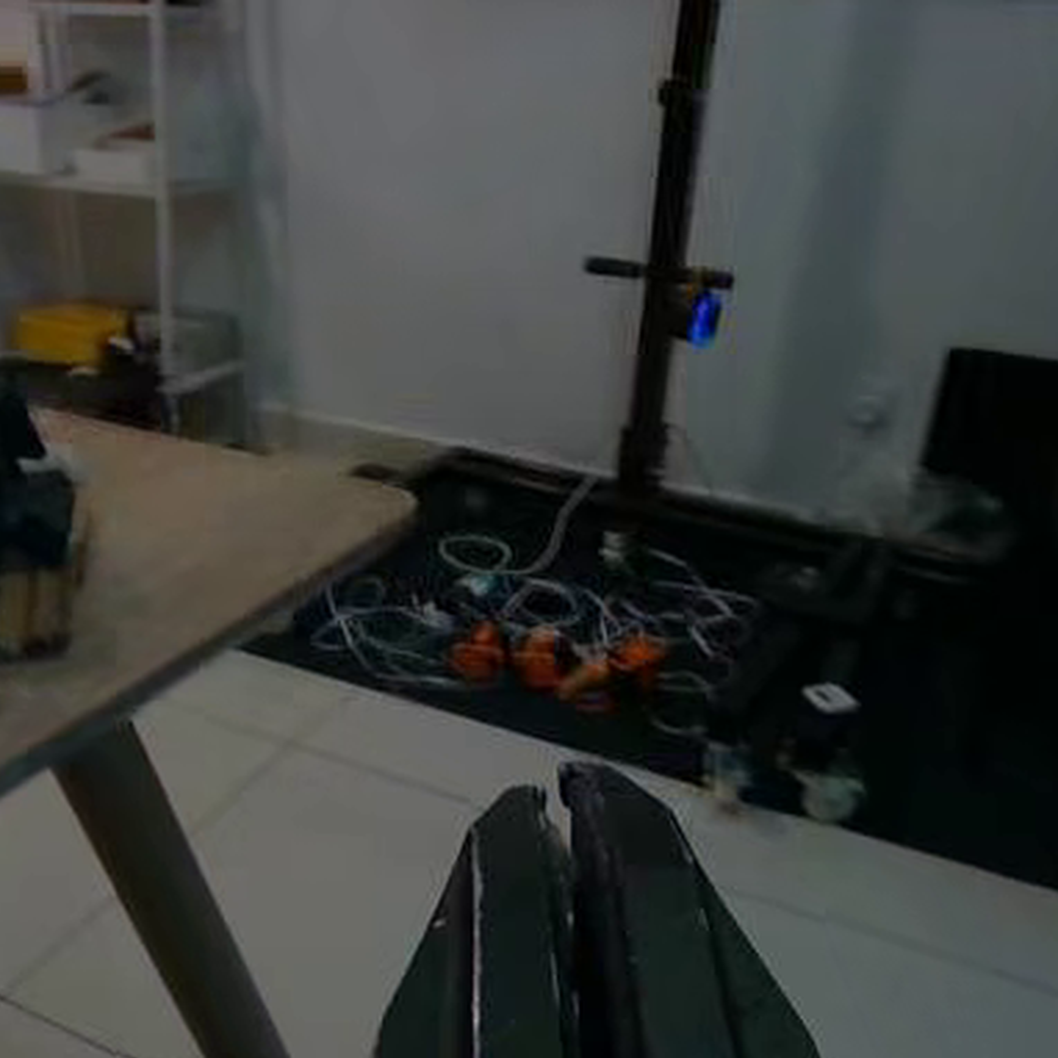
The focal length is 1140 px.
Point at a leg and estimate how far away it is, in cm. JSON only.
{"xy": [112, 782], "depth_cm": 54.2}
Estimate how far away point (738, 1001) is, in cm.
7.6
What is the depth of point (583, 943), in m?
0.08
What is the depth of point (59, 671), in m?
0.41
